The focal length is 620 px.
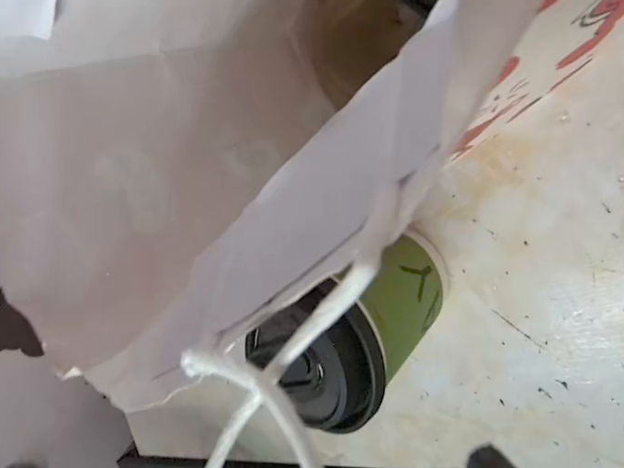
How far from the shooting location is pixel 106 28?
229 mm

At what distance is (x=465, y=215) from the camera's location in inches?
15.57

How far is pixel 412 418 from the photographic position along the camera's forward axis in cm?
48.5

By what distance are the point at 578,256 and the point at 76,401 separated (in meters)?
0.679

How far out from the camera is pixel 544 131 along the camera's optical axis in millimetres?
345

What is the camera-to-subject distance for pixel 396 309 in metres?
0.363

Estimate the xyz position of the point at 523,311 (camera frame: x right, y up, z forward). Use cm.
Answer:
(12.5, -3.9, 39.5)

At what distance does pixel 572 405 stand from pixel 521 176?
0.132 m

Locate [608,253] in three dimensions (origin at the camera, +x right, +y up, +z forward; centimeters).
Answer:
(15.7, -0.6, 34.9)

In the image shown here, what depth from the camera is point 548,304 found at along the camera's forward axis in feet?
1.256

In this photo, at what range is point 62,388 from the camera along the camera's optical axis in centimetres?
81.7

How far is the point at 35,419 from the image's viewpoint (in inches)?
31.11

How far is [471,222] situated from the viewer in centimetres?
39.4

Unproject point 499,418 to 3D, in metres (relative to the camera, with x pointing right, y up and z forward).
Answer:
(0.119, -0.107, 0.435)
